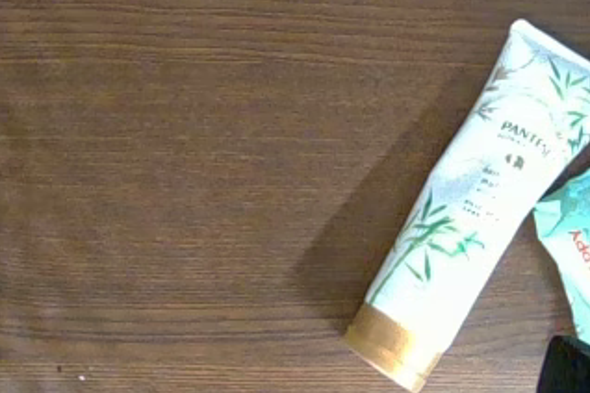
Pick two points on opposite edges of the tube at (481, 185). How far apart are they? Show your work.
Actual size ≈ 21.1 cm
Edge pixels: (359, 353), (578, 54)
Apparent size = sqrt((578 - 359)^2 + (353 - 54)^2) = 371 px
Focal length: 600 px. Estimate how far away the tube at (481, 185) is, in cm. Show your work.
Distance from the camera = focal length * actual size / apparent size = 600 * 21.1 / 371 = 34.1 cm
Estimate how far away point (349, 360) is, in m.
0.351
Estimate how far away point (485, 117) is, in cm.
33.7
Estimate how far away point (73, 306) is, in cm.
35.1
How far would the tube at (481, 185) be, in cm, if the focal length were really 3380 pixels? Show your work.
Distance from the camera = focal length * actual size / apparent size = 3380 * 21.1 / 371 = 192.2 cm
